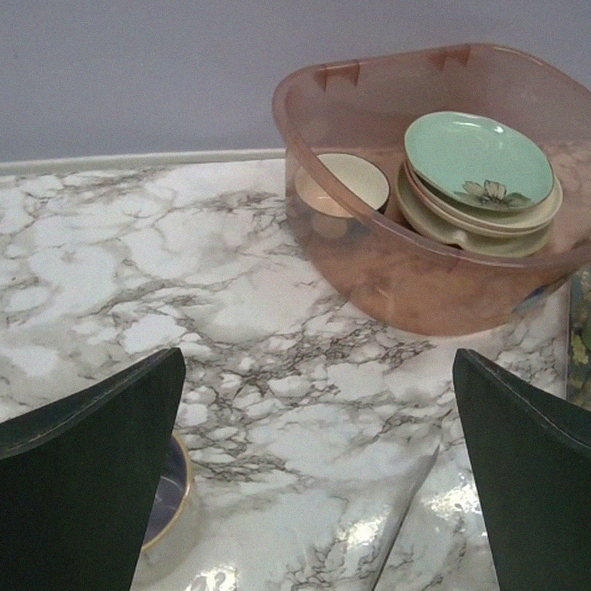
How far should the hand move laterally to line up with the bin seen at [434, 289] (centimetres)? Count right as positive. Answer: 9.4
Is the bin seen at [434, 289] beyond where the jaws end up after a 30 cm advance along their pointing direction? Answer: No
